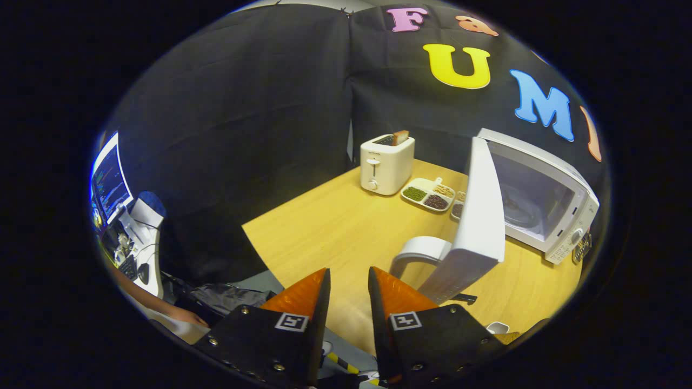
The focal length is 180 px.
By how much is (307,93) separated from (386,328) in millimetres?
920

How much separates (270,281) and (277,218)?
0.699 metres

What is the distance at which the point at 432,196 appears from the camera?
51.0 centimetres

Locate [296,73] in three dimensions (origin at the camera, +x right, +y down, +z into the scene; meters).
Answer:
(-0.248, -0.673, 0.572)

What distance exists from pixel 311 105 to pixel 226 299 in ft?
3.419

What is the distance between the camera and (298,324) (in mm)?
59

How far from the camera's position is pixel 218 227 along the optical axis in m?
0.639

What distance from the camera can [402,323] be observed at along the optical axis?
59 millimetres

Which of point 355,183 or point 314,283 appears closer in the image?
point 314,283

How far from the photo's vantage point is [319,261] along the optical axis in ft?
1.110

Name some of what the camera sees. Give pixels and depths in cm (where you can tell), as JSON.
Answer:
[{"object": "curved white handle", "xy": [419, 251]}, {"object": "white microwave", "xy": [562, 216]}, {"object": "bread slice", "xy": [400, 137], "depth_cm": 50.5}, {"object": "monitor", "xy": [108, 183]}, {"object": "white toaster", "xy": [386, 165], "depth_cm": 47.0}, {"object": "wooden table", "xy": [335, 227], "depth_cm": 42.9}]

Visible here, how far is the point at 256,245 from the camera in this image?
14.68 inches

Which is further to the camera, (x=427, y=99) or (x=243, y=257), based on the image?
(x=243, y=257)

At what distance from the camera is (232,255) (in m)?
0.736

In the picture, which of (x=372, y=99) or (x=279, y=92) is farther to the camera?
(x=372, y=99)

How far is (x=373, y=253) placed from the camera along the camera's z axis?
35.0cm

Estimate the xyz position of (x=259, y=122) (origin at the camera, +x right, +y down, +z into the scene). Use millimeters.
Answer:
(-377, -373, 597)

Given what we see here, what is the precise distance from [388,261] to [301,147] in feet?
2.334
